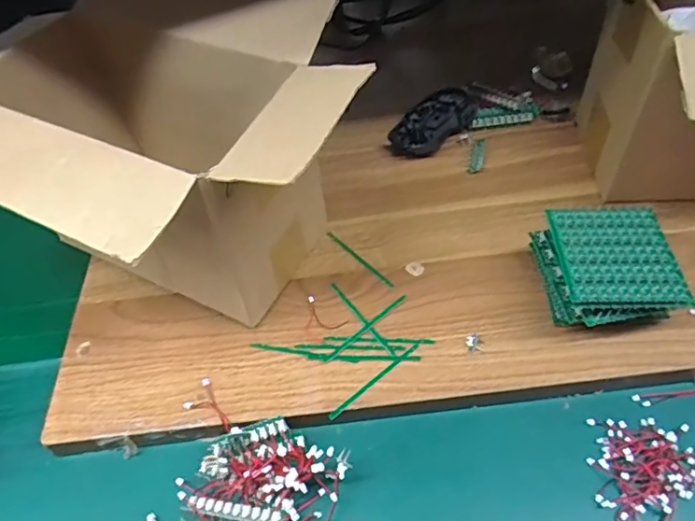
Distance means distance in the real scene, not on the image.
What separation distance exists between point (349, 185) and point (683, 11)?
309 mm

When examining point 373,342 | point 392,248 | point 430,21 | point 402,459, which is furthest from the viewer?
point 430,21

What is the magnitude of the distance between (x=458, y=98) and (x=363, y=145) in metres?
0.120

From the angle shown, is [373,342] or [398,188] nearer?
[373,342]

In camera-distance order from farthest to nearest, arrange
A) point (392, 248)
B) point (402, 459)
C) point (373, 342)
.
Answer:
point (392, 248) > point (373, 342) > point (402, 459)

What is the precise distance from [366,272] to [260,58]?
0.194m

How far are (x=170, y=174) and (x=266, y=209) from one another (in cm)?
8.5

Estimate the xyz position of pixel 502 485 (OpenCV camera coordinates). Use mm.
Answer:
(108, 156, 375)

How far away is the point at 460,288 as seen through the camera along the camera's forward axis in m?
0.457

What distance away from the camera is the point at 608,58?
476 millimetres

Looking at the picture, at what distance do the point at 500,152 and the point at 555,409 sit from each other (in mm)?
260

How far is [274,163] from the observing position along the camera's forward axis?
0.994ft

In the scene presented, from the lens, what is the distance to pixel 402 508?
1.227 feet

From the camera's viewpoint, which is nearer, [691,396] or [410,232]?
[691,396]

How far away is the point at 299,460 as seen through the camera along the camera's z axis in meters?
0.369

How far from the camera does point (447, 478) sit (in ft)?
1.240

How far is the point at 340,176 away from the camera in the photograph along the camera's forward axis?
54.4 centimetres

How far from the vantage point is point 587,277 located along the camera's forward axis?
1.231 ft

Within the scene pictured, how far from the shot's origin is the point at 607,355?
0.404m

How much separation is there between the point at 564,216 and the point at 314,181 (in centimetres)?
20.1

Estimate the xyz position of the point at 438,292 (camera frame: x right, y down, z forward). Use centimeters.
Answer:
(7.7, 2.7, 45.6)

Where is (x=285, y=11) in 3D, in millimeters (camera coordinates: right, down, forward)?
(-45, -182, 398)

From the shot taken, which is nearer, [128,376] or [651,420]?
[651,420]
